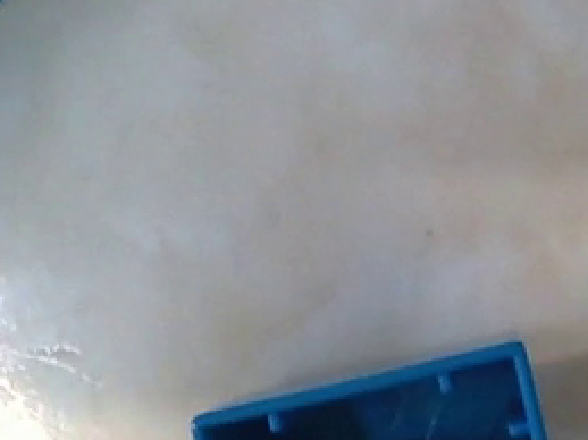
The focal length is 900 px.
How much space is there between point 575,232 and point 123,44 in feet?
0.190

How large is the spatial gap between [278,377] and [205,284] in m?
0.014

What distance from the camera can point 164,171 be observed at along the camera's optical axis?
0.110 metres

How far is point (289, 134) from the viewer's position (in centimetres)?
10.7

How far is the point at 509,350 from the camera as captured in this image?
0.080m

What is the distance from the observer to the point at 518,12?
10.2 cm

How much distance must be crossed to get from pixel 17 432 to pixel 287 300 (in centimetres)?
3.7

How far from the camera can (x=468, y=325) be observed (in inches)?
3.97

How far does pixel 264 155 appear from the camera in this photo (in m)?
0.108

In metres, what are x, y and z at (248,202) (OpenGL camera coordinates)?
(-0.005, 0.002, -0.108)

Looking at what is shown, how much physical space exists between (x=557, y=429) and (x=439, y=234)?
0.026 metres

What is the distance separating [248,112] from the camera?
10.8cm

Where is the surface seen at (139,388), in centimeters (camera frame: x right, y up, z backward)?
(-1.8, -2.0, -10.9)

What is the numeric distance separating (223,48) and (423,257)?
0.034m

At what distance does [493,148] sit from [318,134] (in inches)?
0.81

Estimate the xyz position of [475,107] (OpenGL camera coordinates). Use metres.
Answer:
(0.021, 0.013, -0.103)

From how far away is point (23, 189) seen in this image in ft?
0.373

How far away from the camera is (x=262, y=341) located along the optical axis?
4.18 inches
